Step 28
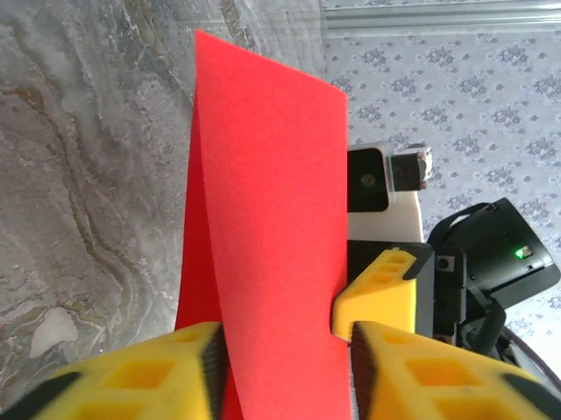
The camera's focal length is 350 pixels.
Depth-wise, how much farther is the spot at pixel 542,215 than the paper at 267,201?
Looks like 20 inches.
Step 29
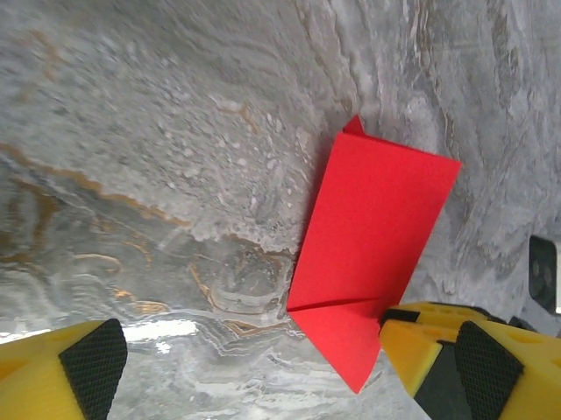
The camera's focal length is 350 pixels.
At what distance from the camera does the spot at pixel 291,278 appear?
It's 7 inches away.
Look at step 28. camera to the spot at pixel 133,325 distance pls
It's roughly 7 inches from the lens.
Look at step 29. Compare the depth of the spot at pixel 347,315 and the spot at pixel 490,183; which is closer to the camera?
Going with the spot at pixel 347,315.
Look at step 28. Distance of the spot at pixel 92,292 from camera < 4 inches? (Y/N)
N.
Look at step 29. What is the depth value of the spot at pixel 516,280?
21 inches from the camera.
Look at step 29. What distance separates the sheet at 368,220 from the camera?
The camera is 8 inches from the sheet at 368,220.
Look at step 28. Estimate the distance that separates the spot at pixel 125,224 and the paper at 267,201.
That's roughly 4 inches.
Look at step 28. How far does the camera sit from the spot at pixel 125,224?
I'd estimate 7 inches.
